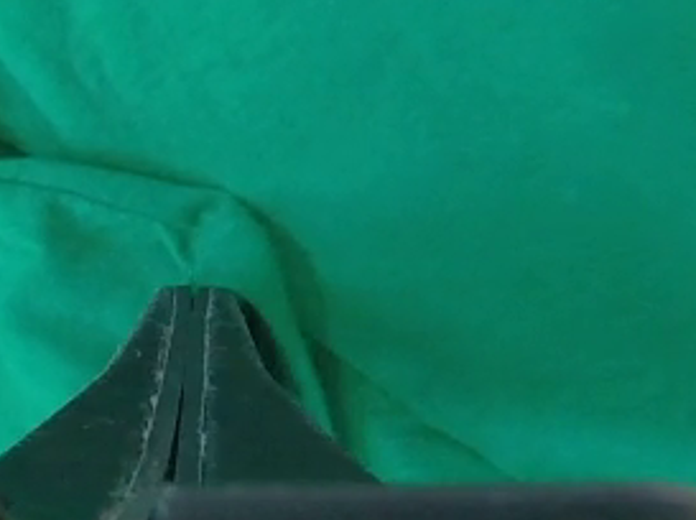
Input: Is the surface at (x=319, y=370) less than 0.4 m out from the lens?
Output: Yes.
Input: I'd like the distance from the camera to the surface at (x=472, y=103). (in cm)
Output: 14.5 cm.
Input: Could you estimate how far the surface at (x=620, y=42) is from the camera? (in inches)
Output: 5.5 in.
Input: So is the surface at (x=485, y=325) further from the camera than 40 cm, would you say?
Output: No.
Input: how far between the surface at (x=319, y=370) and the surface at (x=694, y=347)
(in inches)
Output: 2.2 in.
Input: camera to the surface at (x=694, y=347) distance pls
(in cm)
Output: 15.2 cm.
